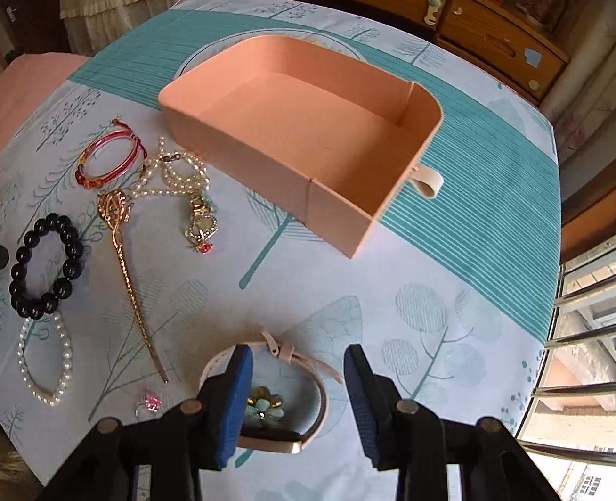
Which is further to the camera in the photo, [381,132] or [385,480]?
[381,132]

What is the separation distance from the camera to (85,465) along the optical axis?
39mm

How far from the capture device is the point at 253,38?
200mm

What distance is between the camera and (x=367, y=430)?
0.075m

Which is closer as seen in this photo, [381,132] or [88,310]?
[88,310]

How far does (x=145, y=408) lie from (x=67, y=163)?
0.778 feet

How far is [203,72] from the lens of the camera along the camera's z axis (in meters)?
0.188

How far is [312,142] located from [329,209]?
86 mm

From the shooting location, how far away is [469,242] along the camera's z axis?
0.185 m

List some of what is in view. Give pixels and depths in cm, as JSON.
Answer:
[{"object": "open pink box", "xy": [297, 141], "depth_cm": 20.5}]

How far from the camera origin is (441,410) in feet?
0.459

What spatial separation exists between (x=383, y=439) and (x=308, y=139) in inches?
7.77

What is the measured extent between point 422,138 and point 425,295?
0.119m

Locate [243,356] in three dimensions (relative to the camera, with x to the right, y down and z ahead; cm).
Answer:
(-2.4, 3.9, 10.1)

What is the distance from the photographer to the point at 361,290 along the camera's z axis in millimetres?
167

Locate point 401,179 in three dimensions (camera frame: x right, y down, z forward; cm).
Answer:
(4.8, -3.7, 14.0)

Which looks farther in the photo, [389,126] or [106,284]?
[389,126]

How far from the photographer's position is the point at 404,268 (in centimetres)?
17.4
